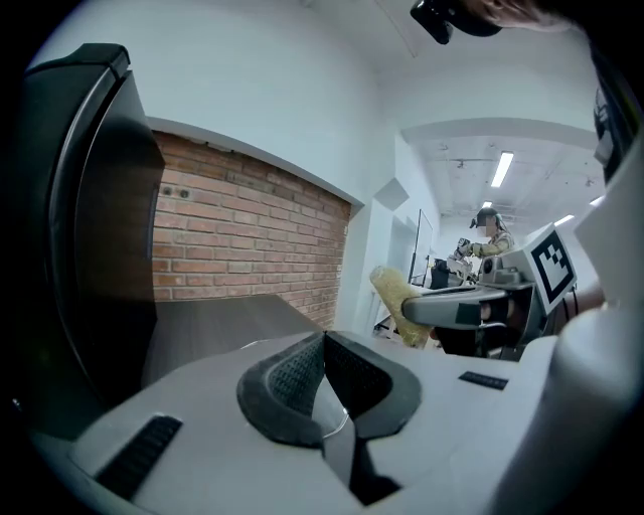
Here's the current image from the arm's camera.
Between the spot at pixel column 420, row 269 and the scrubber at column 392, row 292, the one that lies farther from the camera is the spot at pixel column 420, row 269.
The distance between the lens and the spot at pixel column 216, row 146 is 49.2 cm.
In this image, the depth of the spot at pixel column 218, row 156 is roughly 52.2 cm.
Along the camera's viewing axis, the spot at pixel column 295, row 260 is 90.3 cm out.
